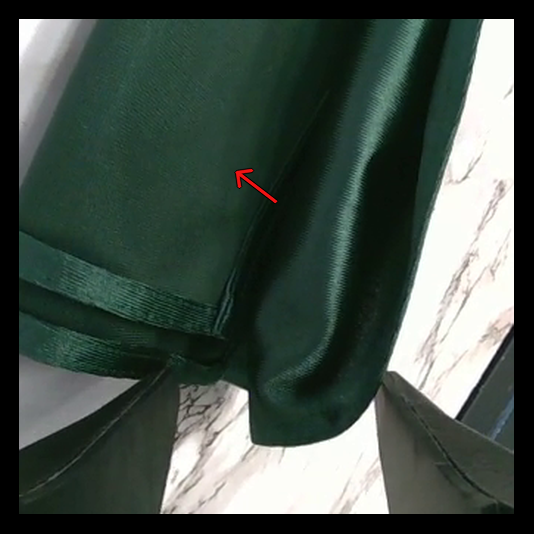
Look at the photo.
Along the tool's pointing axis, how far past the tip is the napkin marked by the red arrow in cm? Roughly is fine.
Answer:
4 centimeters
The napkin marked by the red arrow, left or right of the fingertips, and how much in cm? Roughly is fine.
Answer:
1 centimeter to the left
